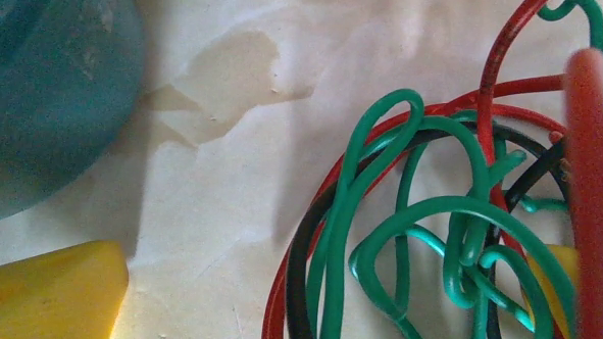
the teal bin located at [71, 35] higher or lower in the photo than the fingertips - higher
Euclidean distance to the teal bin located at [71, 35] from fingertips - 6.9 centimetres
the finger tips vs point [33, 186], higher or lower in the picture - lower
